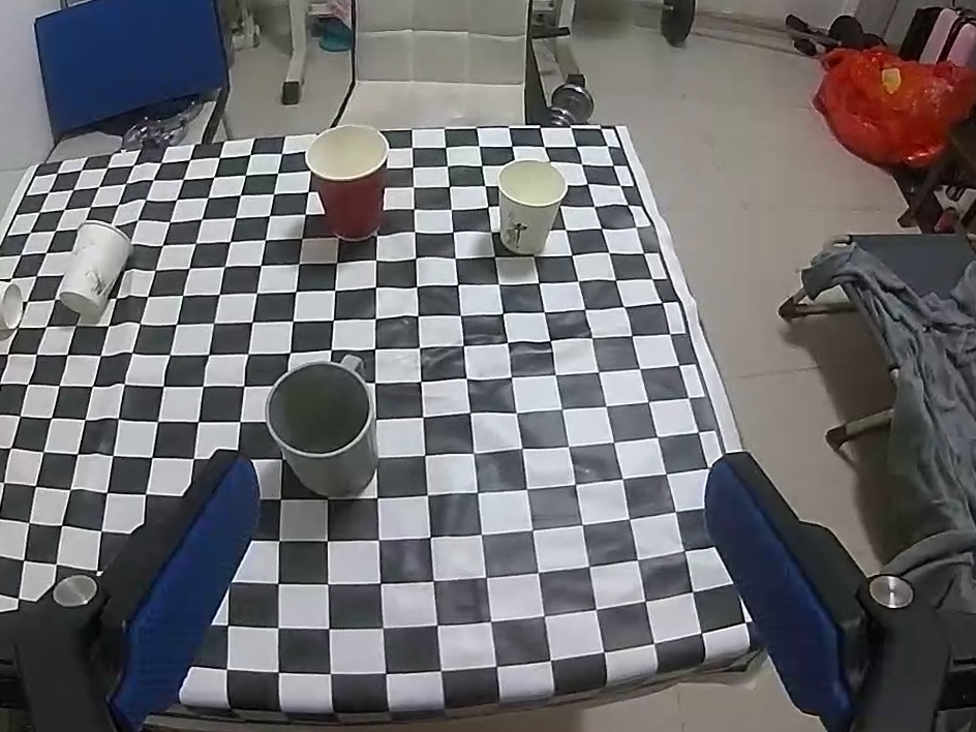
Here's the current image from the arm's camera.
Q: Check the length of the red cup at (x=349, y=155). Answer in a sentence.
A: It's 131 mm long.
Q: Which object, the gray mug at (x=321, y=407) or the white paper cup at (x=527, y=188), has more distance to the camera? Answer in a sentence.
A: The white paper cup, it's more distant.
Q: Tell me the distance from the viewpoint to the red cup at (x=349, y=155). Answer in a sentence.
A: I'd estimate 669 mm.
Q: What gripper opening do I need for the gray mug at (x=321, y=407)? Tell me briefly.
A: Around 87 mm across.
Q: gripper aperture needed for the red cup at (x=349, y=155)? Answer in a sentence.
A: That'd be about 77 mm.
